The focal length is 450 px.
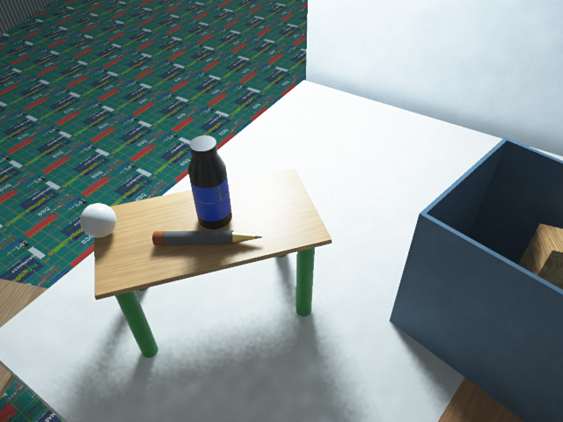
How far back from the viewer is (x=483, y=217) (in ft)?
2.28

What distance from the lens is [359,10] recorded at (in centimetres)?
101.1

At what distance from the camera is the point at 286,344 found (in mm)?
640

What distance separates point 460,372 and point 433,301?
114 millimetres

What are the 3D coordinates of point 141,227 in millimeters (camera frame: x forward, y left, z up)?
(581, 182, -21)

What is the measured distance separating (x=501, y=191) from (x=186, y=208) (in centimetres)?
43.9

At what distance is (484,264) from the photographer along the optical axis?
1.578 feet

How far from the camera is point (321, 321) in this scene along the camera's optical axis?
666 millimetres

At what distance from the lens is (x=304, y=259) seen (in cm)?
58.0

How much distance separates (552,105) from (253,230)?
2.295 feet

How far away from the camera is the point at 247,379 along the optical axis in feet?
1.98

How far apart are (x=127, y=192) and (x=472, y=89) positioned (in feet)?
5.49

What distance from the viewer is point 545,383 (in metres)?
0.51

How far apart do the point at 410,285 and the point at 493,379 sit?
0.482 feet

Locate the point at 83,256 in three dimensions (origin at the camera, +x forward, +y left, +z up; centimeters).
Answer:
(189.3, 84.2, -19.2)

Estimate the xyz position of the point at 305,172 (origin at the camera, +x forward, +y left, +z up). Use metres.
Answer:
(0.907, -0.047, 0.076)

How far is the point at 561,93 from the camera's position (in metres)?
0.89
